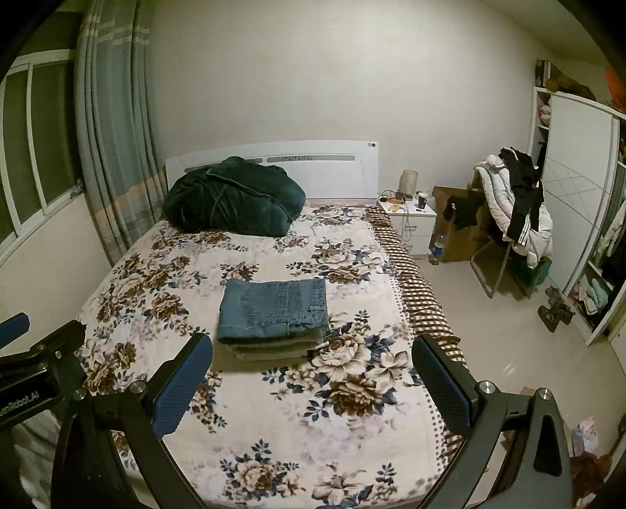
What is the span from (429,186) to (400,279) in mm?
1391

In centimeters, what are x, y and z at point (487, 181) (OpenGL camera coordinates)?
(137.1, 65.0, -142.0)

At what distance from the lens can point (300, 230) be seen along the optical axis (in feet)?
4.654

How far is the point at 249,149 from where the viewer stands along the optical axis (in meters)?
1.696

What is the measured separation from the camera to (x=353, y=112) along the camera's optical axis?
62.26 inches

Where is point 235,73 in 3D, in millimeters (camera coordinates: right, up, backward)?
(-579, 1477, -1360)

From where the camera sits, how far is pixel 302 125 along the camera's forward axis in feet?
5.383

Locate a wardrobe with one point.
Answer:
[579, 203]

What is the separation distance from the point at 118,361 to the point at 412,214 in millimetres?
1990

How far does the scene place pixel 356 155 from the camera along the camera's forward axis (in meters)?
1.735

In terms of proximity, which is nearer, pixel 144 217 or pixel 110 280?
pixel 110 280

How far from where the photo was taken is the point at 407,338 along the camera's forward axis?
748 millimetres

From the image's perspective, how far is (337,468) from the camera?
0.453 metres

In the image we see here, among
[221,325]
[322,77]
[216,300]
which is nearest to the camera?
[221,325]

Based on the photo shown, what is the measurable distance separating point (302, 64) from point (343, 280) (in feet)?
5.347

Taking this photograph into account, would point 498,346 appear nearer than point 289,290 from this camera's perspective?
No

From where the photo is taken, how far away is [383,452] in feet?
1.536

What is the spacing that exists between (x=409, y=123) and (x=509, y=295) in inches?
67.01
